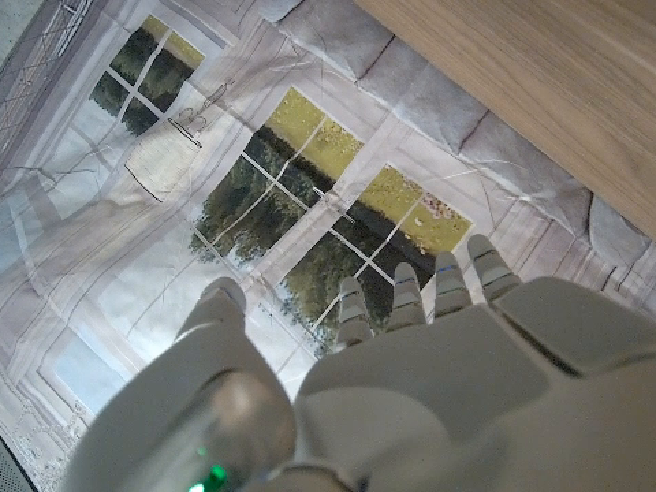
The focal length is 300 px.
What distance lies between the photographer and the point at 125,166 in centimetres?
57.3

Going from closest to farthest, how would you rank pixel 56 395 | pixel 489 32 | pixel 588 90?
pixel 588 90 < pixel 489 32 < pixel 56 395

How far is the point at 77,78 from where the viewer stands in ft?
2.154

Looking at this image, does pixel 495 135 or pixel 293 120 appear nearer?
pixel 495 135

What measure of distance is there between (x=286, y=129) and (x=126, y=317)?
0.341m

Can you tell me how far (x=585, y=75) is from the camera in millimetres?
277

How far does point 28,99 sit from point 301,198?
630 millimetres

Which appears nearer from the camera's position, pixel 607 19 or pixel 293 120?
pixel 607 19

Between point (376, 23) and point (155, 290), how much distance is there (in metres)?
0.502

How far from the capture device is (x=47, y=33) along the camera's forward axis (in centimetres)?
66.5

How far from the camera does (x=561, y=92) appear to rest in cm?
31.1

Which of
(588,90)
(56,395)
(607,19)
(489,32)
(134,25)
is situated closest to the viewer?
(607,19)

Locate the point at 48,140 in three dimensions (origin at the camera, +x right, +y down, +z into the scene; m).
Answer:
(-0.548, -0.192, 0.666)

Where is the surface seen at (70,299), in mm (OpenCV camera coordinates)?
(-379, 75, 491)

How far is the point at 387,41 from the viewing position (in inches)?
18.91

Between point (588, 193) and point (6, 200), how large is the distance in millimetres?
995

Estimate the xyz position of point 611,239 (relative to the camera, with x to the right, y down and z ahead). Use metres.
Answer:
(0.368, -0.008, 0.361)

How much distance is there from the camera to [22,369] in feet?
1.668

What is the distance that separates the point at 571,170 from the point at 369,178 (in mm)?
270

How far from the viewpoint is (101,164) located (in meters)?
0.595

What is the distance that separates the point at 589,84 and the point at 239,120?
0.465 metres

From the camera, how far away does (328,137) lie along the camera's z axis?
1.562ft
